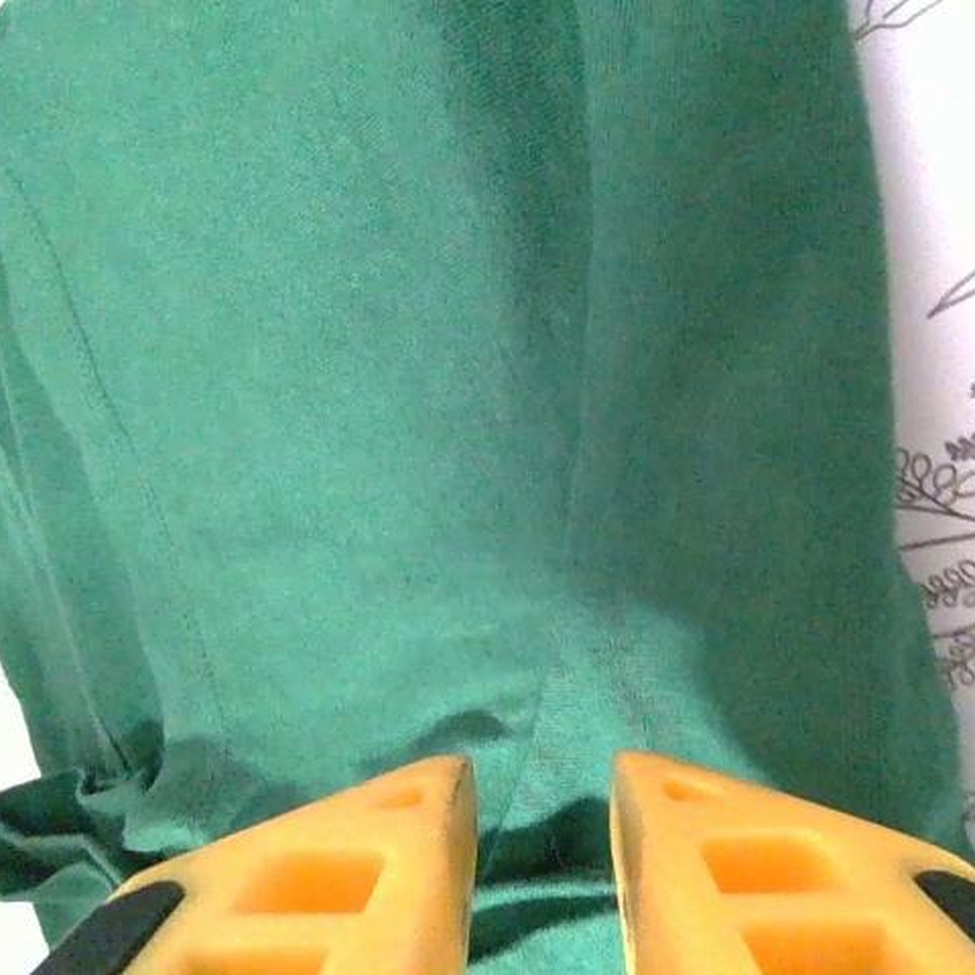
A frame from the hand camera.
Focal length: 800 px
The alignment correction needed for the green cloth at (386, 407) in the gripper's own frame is 2.5 cm to the left and 2.9 cm up.
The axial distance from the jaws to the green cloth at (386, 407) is 5.3 cm.
